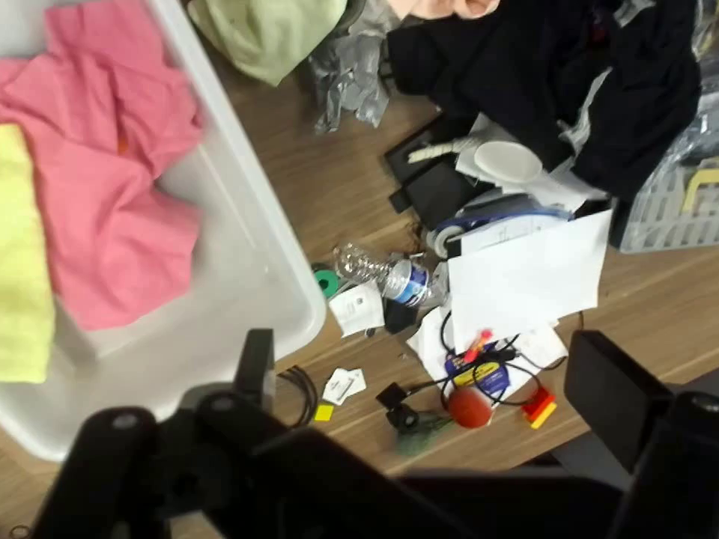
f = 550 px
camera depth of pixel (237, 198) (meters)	0.465
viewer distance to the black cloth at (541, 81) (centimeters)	68.6
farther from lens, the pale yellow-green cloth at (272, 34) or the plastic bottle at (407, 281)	plastic bottle
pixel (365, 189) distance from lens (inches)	32.3
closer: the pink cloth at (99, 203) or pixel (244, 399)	pixel (244, 399)
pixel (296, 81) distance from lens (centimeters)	71.9
